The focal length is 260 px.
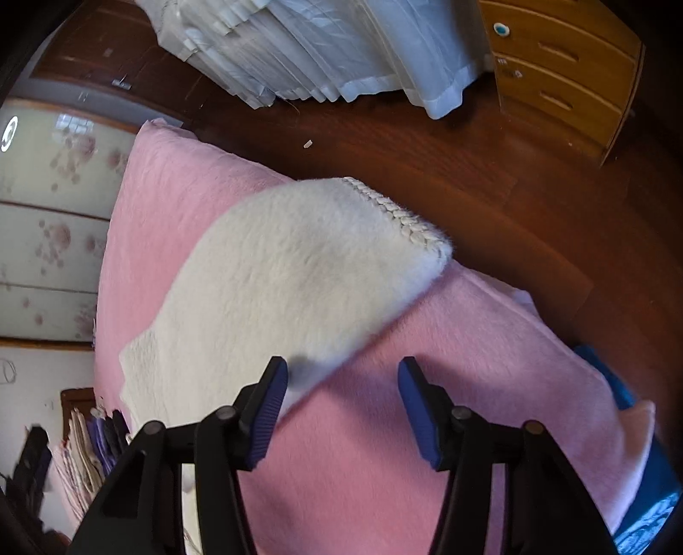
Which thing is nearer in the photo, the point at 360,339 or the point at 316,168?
the point at 360,339

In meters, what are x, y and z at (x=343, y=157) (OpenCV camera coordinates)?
(0.005, -0.384, 0.669)

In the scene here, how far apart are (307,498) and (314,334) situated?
4.15 inches

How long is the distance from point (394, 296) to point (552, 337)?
0.085 m

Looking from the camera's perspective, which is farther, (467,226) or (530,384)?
(467,226)

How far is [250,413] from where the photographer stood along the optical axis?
0.239 feet

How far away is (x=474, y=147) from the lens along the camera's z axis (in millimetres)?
473

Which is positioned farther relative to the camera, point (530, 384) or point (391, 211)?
point (391, 211)

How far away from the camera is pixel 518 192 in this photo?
0.422 meters

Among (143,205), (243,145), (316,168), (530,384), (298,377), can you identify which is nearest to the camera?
(530,384)

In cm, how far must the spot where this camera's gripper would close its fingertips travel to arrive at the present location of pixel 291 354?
2.8

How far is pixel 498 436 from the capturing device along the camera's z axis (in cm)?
6.1

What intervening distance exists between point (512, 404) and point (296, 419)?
0.111 m

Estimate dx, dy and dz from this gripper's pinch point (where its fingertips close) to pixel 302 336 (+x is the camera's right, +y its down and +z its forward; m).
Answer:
(-0.021, -0.014, 0.002)

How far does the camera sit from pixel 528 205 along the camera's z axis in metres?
0.411

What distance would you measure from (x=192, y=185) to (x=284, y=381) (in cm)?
25.1

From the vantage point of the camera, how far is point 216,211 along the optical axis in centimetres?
20.3

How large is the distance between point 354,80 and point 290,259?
0.658 m

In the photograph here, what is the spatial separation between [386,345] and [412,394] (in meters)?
0.031

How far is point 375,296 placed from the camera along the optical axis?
121mm

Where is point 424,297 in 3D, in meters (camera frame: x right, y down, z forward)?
(0.037, 0.002, 0.115)

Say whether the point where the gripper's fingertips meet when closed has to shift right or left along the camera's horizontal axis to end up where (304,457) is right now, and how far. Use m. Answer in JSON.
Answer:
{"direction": "left", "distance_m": 0.023}

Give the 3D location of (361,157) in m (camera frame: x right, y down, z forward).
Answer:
(0.053, -0.366, 0.636)

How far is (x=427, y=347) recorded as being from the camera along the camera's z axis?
4.25 inches

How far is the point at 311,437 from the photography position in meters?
0.125

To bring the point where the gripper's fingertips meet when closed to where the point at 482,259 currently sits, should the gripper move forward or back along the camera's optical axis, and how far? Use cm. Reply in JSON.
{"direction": "forward", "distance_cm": 33.4}

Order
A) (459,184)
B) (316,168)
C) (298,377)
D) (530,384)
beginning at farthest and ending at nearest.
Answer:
(316,168), (459,184), (298,377), (530,384)
